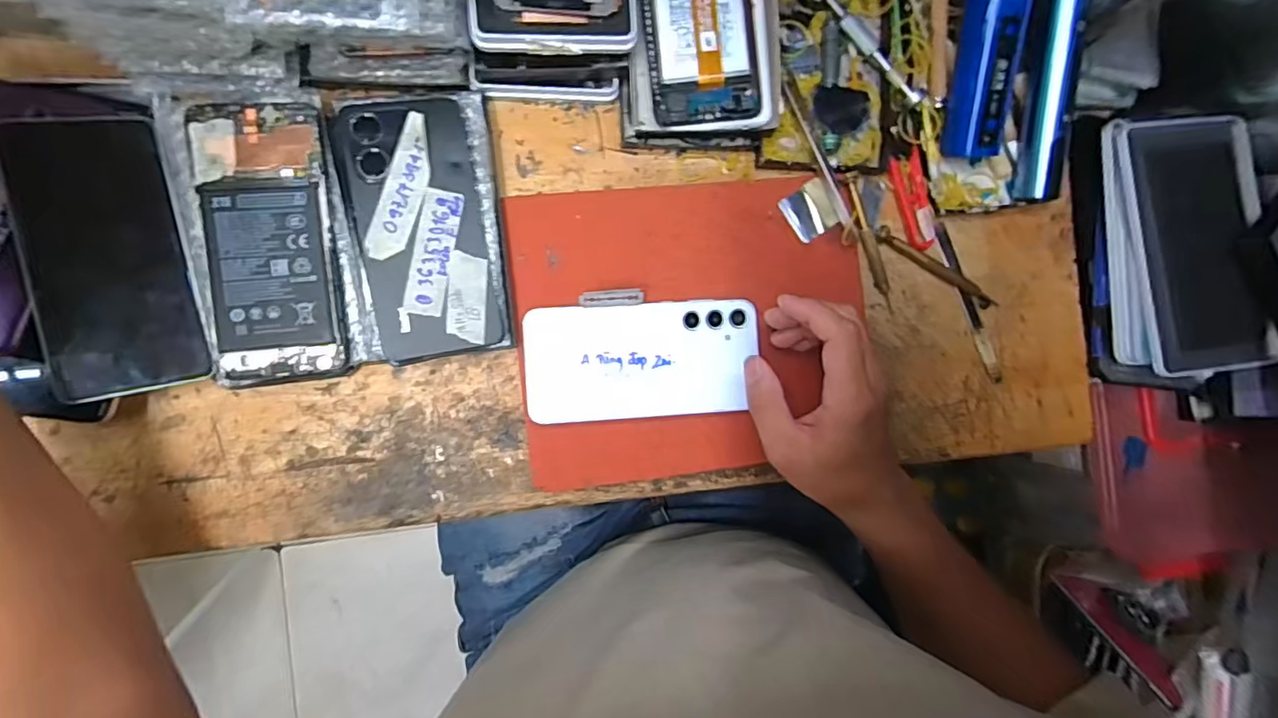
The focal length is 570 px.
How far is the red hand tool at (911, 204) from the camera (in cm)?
42.5
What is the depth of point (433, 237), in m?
0.353
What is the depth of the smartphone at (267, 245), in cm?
34.7
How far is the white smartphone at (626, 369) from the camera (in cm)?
38.9
